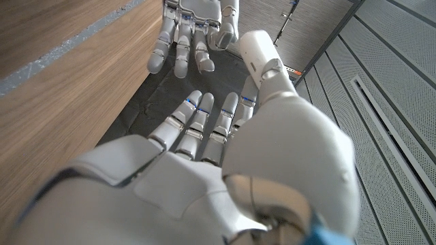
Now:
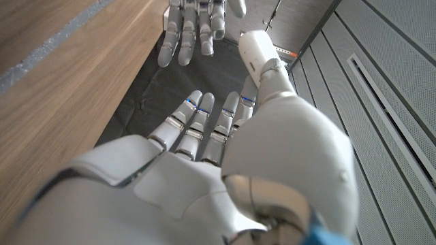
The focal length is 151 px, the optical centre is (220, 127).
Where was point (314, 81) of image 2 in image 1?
[317, 99]
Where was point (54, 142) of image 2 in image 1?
[59, 136]
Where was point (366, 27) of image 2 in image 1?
[369, 51]
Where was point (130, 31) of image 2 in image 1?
[142, 40]
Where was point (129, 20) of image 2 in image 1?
[142, 29]
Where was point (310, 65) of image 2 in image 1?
[313, 83]
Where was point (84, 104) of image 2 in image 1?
[92, 103]
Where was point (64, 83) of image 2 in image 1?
[75, 81]
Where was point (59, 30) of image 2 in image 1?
[78, 33]
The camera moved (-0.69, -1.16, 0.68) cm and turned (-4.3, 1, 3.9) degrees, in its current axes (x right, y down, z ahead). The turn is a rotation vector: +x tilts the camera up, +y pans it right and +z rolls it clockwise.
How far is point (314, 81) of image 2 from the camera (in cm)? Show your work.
Same point in image 1: (317, 99)
Lens distortion: small
Without the rotation = (317, 99) rotated by (4.3, -1, -3.9) degrees = (313, 81)
Shift in x = 313 - 314 = -1 px, too small to triangulate
Depth by eye ≈ 176.5 cm
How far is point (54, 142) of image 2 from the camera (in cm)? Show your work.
Same point in image 1: (59, 136)
Lens distortion: small
Without the rotation = (59, 136) rotated by (4.3, -1, -3.9) degrees = (55, 136)
Shift in y = 136 - 142 = -6 px, too small to triangulate
Depth by eye ≈ 31.9 cm
